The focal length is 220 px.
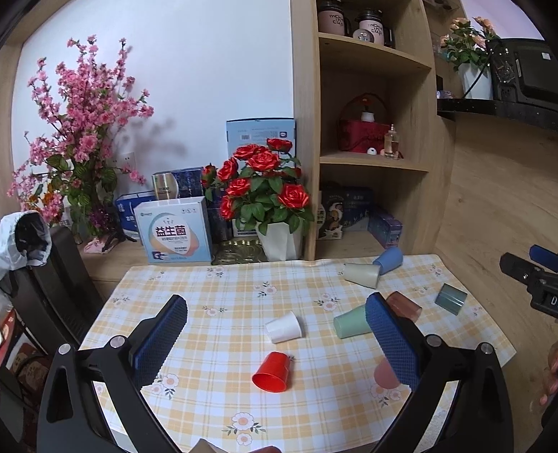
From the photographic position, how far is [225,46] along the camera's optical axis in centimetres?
69.9

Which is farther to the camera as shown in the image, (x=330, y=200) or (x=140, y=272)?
(x=330, y=200)

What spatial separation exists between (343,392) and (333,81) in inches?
41.71

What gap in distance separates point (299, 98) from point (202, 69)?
0.46m

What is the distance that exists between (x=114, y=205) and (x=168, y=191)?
1.234ft

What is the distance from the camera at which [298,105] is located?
2.388 ft

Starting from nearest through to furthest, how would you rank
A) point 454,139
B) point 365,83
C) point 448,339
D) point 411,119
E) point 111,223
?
point 448,339
point 454,139
point 411,119
point 365,83
point 111,223

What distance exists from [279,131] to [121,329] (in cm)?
86.5

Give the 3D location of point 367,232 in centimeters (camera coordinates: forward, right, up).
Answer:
(100.1, 42.7, -2.9)

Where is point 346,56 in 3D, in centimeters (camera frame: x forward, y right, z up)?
(56.2, 23.3, 58.4)

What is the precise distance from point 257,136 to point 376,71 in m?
0.57

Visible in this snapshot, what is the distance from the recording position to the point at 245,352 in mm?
423

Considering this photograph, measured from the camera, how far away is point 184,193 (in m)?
0.80

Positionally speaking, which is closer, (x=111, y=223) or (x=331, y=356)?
(x=331, y=356)

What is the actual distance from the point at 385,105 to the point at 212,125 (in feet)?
2.47

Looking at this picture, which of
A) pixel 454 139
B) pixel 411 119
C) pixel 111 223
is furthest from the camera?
pixel 111 223

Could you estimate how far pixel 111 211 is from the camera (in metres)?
0.85

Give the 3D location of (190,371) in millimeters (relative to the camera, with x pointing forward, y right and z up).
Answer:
(362, -185, -304)

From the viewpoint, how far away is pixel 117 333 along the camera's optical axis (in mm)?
416

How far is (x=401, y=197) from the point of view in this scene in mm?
816

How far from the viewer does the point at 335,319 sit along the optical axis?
0.46 meters

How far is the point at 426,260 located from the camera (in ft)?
2.35

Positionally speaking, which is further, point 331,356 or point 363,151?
point 363,151
